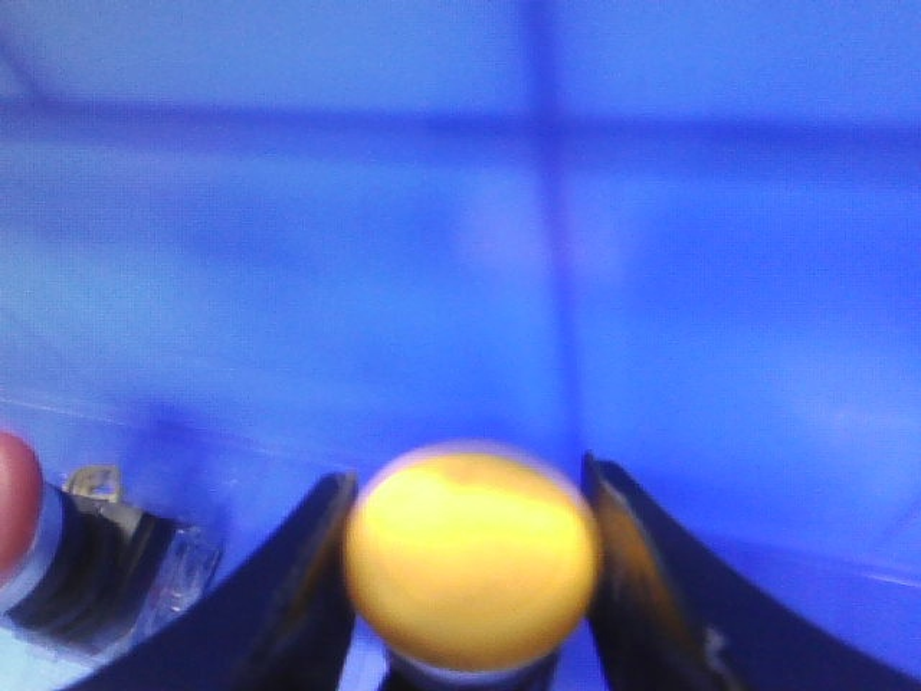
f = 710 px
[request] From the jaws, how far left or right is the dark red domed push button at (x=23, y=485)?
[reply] Left by 0.079 m
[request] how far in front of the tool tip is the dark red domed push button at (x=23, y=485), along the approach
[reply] Around 0.009 m
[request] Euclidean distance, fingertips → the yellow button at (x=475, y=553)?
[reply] Around 0.029 m
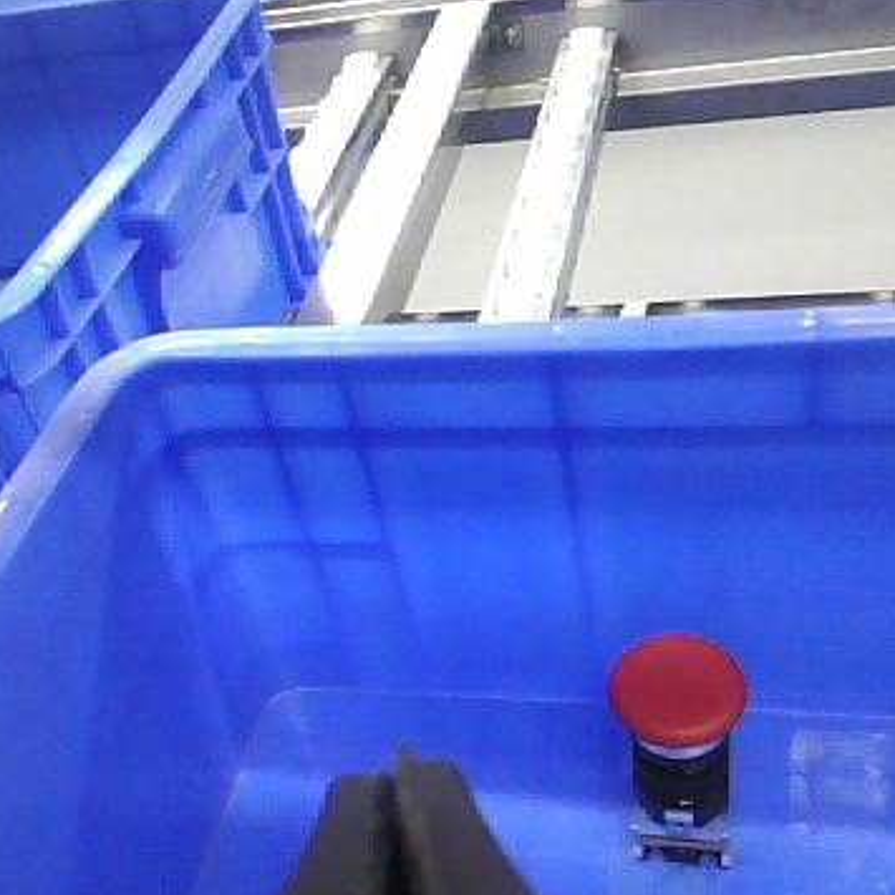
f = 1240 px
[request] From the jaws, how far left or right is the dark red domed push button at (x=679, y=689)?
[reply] Right by 0.083 m
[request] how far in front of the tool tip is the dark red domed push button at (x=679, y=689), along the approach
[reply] Around 0.220 m
